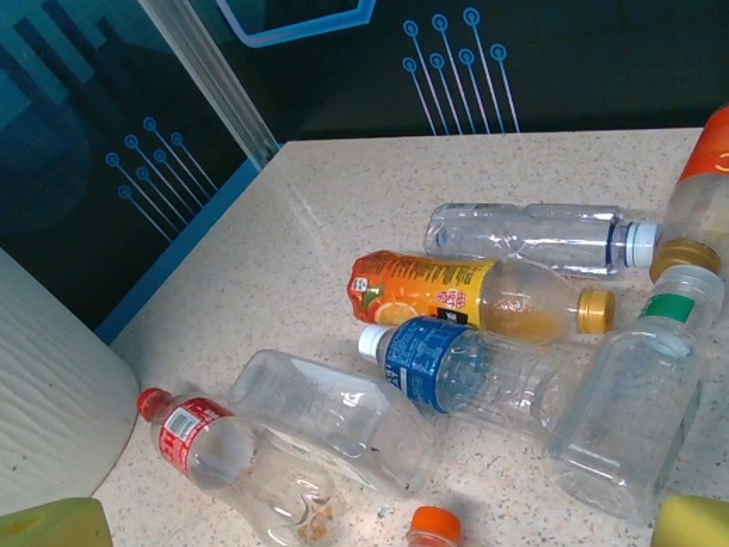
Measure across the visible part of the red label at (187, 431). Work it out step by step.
True size ≈ 5.6 cm
Endpoints: (166, 460), (211, 400)
Apparent size = √((211 − 166)² + (460 − 400)²) = 75 px
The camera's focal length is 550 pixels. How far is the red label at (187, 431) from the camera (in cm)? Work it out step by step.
Distance = focal length × true size / apparent size = 550 × 5.6 / 75 = 41.1 cm
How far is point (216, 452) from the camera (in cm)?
39.7
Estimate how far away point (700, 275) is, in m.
0.34
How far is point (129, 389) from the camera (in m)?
0.56
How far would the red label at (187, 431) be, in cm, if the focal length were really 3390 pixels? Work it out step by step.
Distance = focal length × true size / apparent size = 3390 × 5.6 / 75 = 253.1 cm
